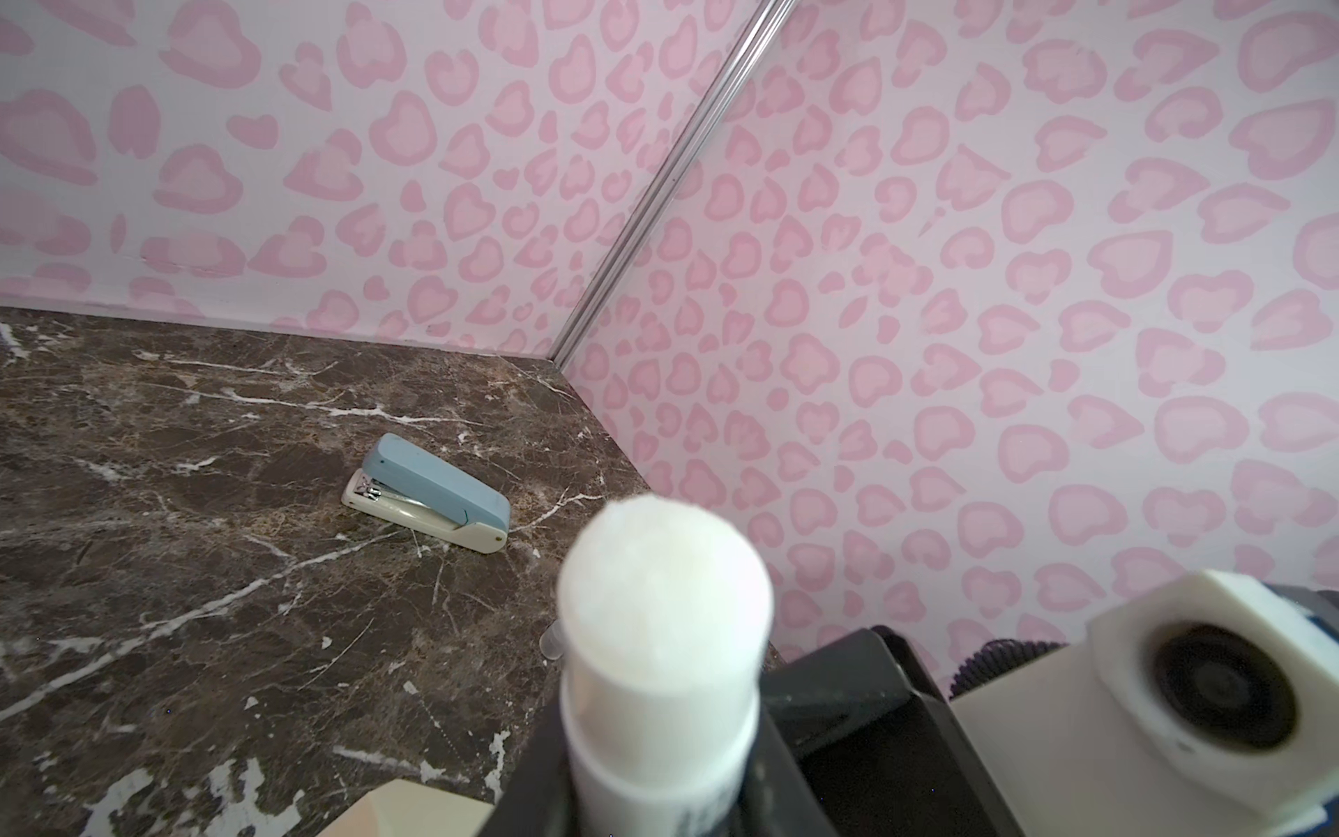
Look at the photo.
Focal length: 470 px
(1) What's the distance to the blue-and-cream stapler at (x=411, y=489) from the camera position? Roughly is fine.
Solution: 17 in
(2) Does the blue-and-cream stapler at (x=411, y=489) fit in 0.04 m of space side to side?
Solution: Nope
